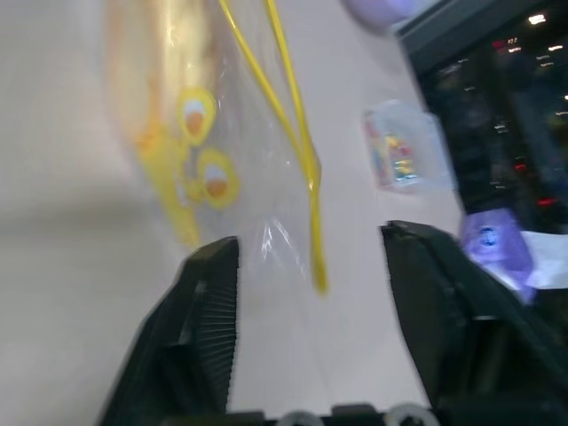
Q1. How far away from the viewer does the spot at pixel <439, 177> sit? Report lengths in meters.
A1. About 0.464 meters from the camera.

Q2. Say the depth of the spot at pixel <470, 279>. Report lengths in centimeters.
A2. Looks like 6.6 centimeters.

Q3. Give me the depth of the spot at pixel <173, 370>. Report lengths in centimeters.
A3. It's about 6.4 centimeters away.

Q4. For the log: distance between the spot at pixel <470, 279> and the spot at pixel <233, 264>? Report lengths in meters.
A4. I'd say 0.060 meters.

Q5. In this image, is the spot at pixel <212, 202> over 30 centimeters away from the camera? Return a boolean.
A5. false

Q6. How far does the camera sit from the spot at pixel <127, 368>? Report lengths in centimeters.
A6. Looks like 6.0 centimeters.

